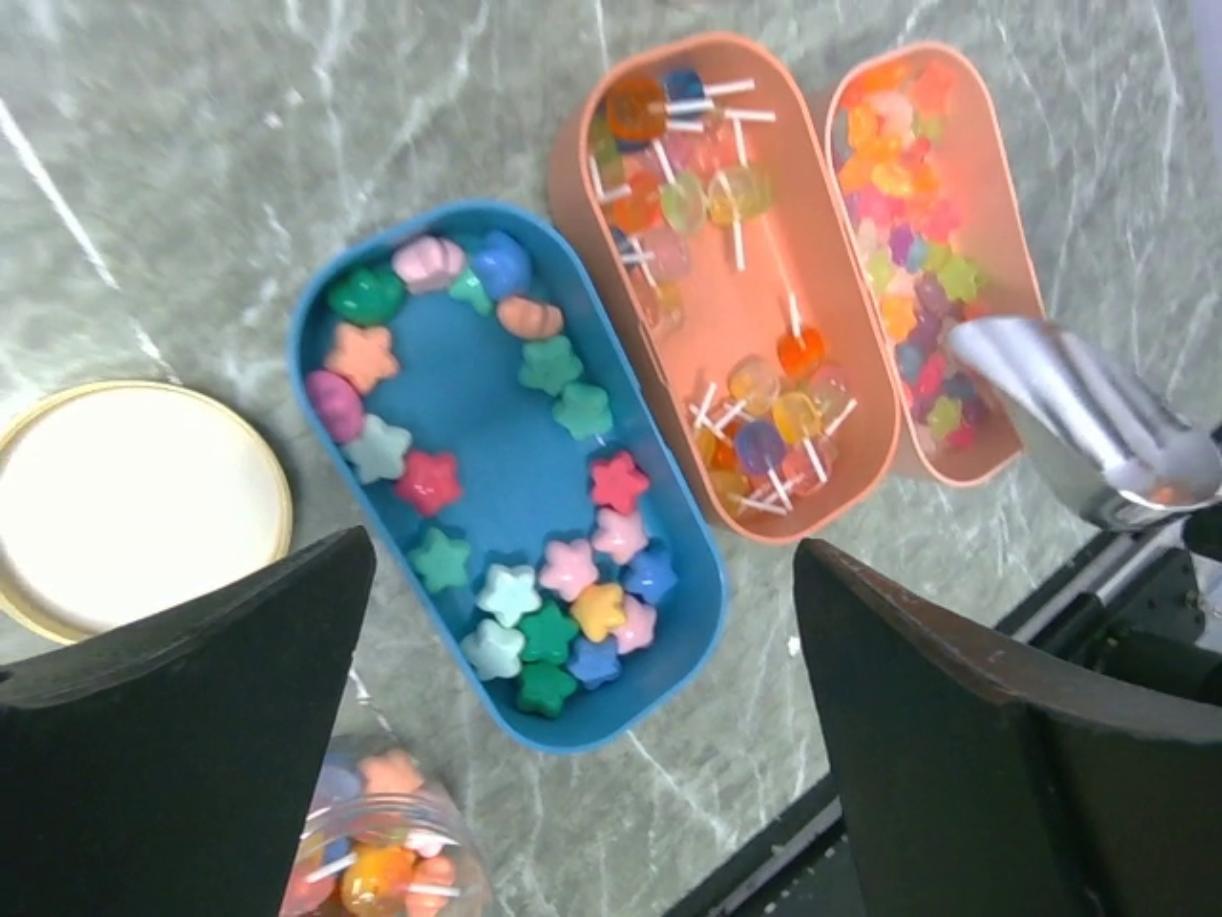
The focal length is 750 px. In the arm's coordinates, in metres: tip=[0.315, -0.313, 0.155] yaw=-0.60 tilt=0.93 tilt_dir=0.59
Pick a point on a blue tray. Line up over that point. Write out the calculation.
Blue tray: at (461, 400)
Spot straight below the gripper: (431, 499)
Gap right in the image ≈ 0.014 m
Gap up in the image ≈ 0.035 m
Image right, in the arm's axes = (cos(yaw), sin(yaw)) = (cos(-0.60), sin(-0.60)) = (0.825, -0.565)
Image up, in the arm's axes = (-sin(yaw), cos(yaw)) = (0.565, 0.825)
Move = gap right × image right + gap up × image up = 0.014 × (0.825, -0.565) + 0.035 × (0.565, 0.825) = (0.031, 0.021) m
New position = tip + move = (0.315, -0.313) + (0.031, 0.021) = (0.346, -0.292) m
Distance to move = √(0.031² + 0.021²) = 0.037 m
Lined up already (within 0.02 m)? 0.037 ≥ 0.02, so no
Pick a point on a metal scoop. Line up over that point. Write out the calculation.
Metal scoop: at (1117, 457)
Spot straight below the gripper: (431, 499)
Gap right in the image ≈ 0.223 m
Gap up in the image ≈ 0.017 m
Image right, in the arm's axes = (cos(yaw), sin(yaw)) = (cos(-0.60), sin(-0.60)) = (0.825, -0.565)
Image up, in the arm's axes = (-sin(yaw), cos(yaw)) = (0.565, 0.825)
Move = gap right × image right + gap up × image up = 0.223 × (0.825, -0.565) + 0.017 × (0.565, 0.825) = (0.194, -0.112) m
New position = tip + move = (0.315, -0.313) + (0.194, -0.112) = (0.509, -0.425) m
Distance to move = √(0.194² + (-0.112)²) = 0.224 m
Lined up already (within 0.02 m)? 0.224 ≥ 0.02, so no
